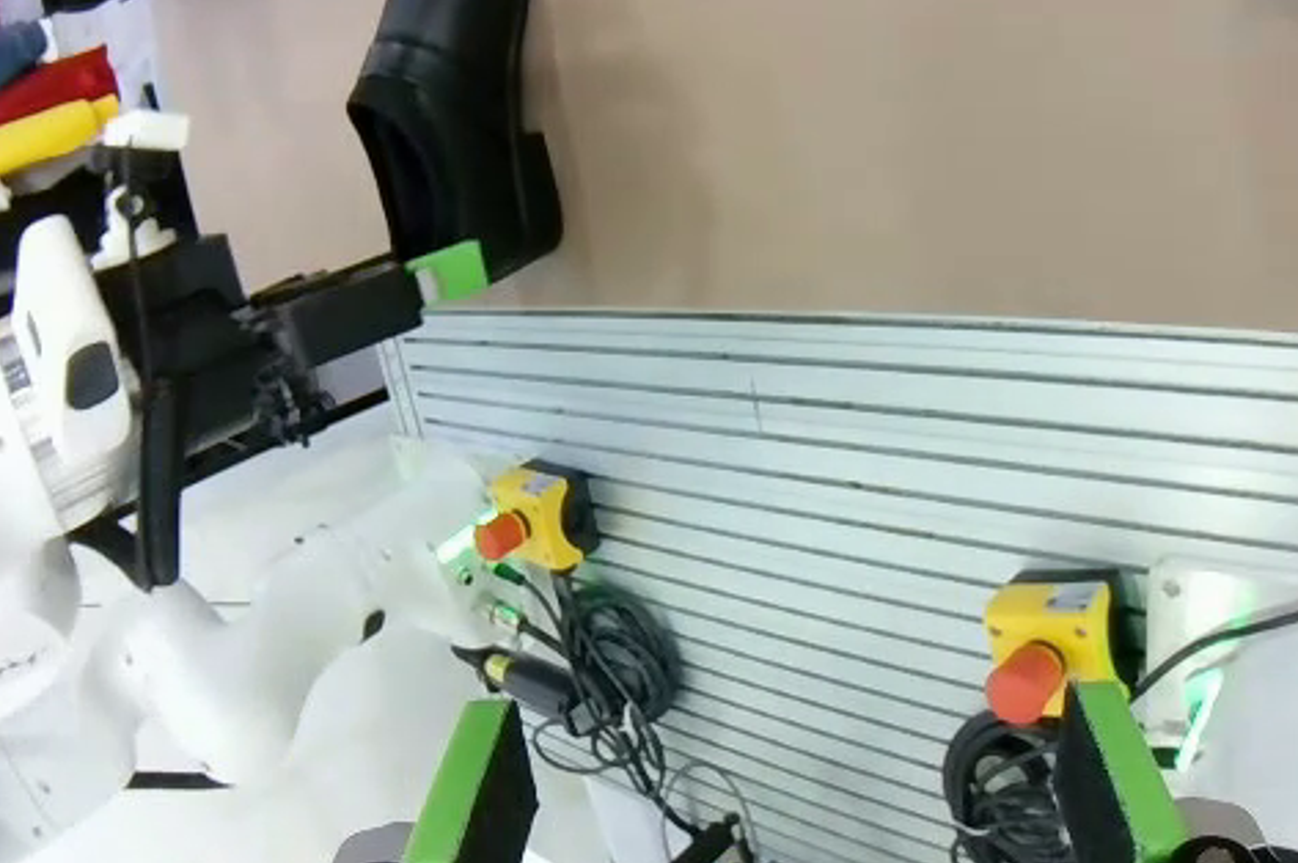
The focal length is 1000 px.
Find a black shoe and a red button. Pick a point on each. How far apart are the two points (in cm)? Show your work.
Black shoe: at (457, 163), depth: about 49.2 cm
Red button: at (1032, 677), depth: about 55.1 cm
Offset across the image: about 42.2 cm
Depth offset = 55.1 - 49.2 = 5.9 cm
Total distance = sqrt(offset across the image^2 + depth offset^2) = sqrt(42.2^2 + 5.9^2) = 42.6 cm
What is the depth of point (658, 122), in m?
0.498
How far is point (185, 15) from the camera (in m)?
0.776
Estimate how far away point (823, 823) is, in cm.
87.3
